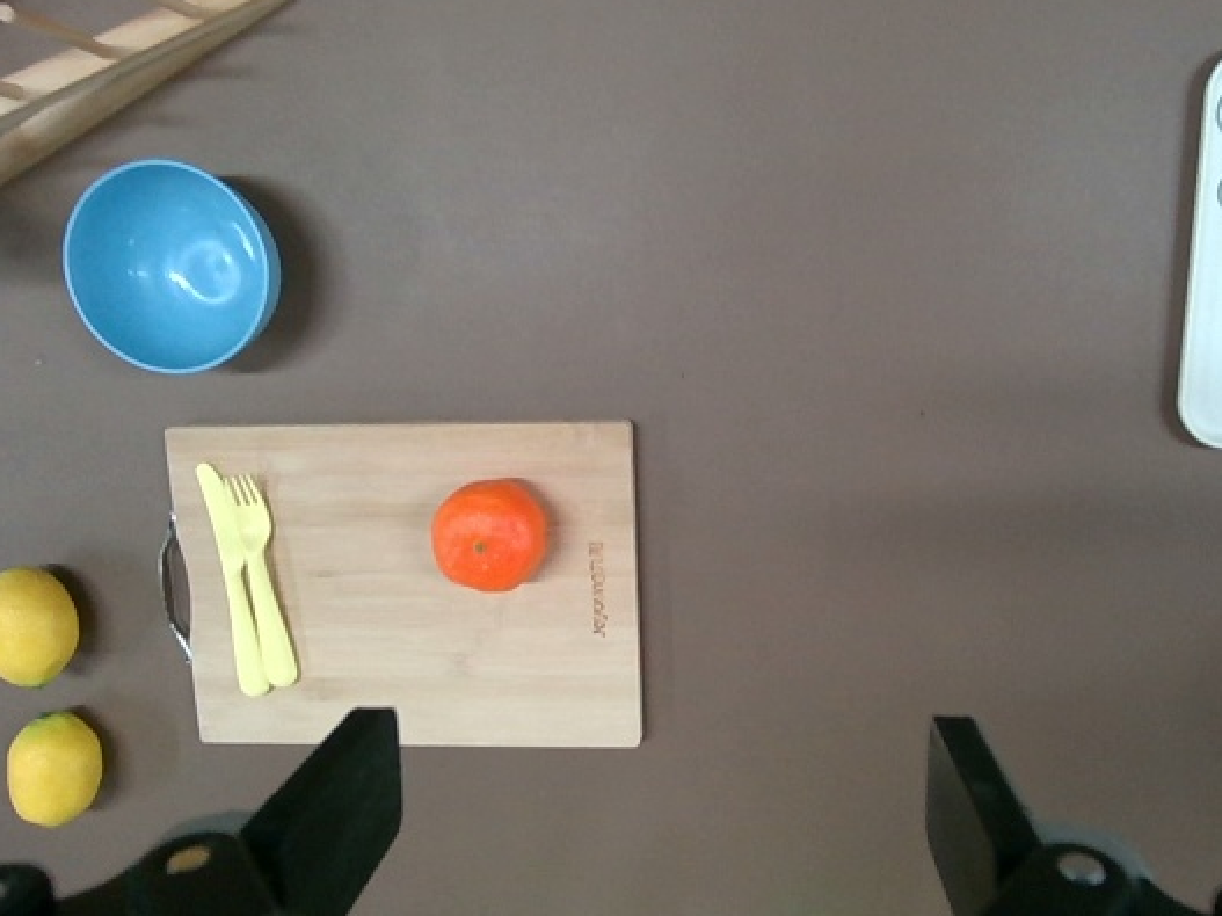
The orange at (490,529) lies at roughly 57 cm from the camera.
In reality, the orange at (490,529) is 7 cm wide.
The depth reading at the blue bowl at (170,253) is 60 cm.
